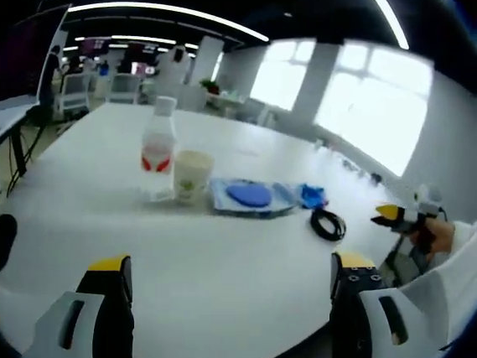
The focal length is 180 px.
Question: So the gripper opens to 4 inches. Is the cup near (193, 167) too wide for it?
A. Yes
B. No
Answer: B

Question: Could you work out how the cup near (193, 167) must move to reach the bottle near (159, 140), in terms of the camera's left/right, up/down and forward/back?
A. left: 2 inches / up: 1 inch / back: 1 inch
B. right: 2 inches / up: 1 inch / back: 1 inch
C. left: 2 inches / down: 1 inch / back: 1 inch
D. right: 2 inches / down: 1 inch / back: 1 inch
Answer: A

